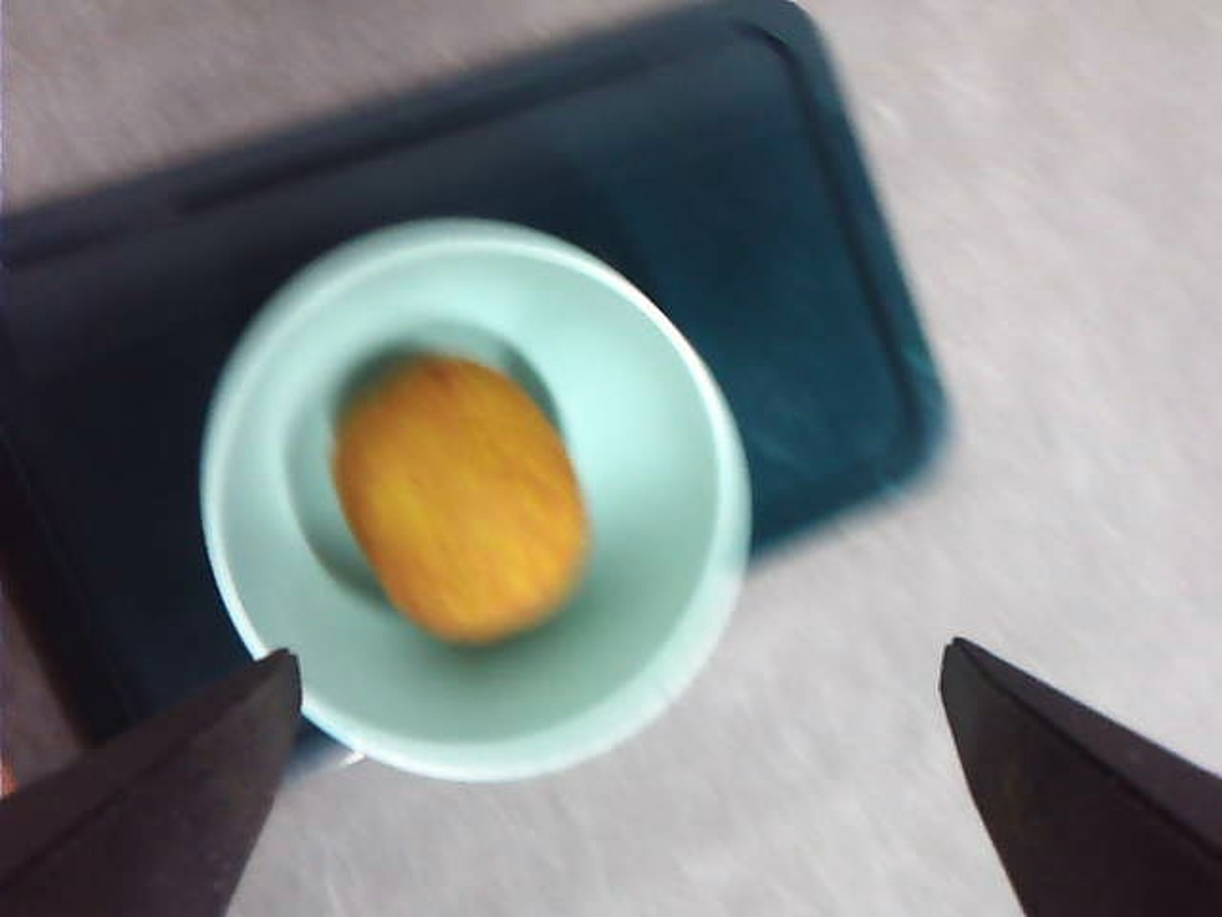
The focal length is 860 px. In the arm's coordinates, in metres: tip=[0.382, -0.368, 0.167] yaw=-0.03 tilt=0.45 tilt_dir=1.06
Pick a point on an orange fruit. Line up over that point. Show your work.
Orange fruit: pixel (455, 478)
Going straight down, the gripper lands at: (545, 591)
Offset right in the image ≈ -0.022 m
Offset up in the image ≈ 0.029 m
Image right, in the arm's axes = (cos(yaw), sin(yaw)) = (cos(-0.03), sin(-0.03)) = (1.000, -0.030)
Image up, in the arm's axes = (-sin(yaw), cos(yaw)) = (0.030, 1.000)
Move = offset right × image right + offset up × image up = -0.022 × (1.000, -0.030) + 0.029 × (0.030, 1.000) = (-0.021, 0.030) m
New position = tip + move = (0.382, -0.368) + (-0.021, 0.030) = (0.361, -0.338) m
Length of the move = √((-0.021)² + 0.030²) = 0.037 m
Lined up before moving (within 0.02 m)? 0.037 ≥ 0.02, so no
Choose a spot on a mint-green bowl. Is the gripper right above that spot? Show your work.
Mint-green bowl: pixel (499, 295)
Going straight down, the gripper lands at: (545, 591)
Offset right in the image ≈ -0.010 m
Offset up in the image ≈ 0.077 m
Image right, in the arm's axes = (cos(yaw), sin(yaw)) = (cos(-0.03), sin(-0.03)) = (1.000, -0.030)
Image up, in the arm's axes = (-sin(yaw), cos(yaw)) = (0.030, 1.000)
Move = offset right × image right + offset up × image up = -0.010 × (1.000, -0.030) + 0.077 × (0.030, 1.000) = (-0.008, 0.077) m
New position = tip + move = (0.382, -0.368) + (-0.008, 0.077) = (0.374, -0.291) m
Length of the move = √((-0.008)² + 0.077²) = 0.077 m
Lined up (within 0.02 m)? 0.077 ≥ 0.02, so no
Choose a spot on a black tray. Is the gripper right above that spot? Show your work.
Black tray: pixel (680, 144)
Going straight down, the gripper lands at: (545, 591)
Offset right in the image ≈ 0.047 m
Offset up in the image ≈ 0.132 m
Image right, in the arm's axes = (cos(yaw), sin(yaw)) = (cos(-0.03), sin(-0.03)) = (1.000, -0.030)
Image up, in the arm's axes = (-sin(yaw), cos(yaw)) = (0.030, 1.000)
Move = offset right × image right + offset up × image up = 0.047 × (1.000, -0.030) + 0.132 × (0.030, 1.000) = (0.051, 0.131) m
New position = tip + move = (0.382, -0.368) + (0.051, 0.131) = (0.433, -0.237) m
Length of the move = √(0.051² + 0.131²) = 0.141 m
Lined up (within 0.02 m)? 0.141 ≥ 0.02, so no
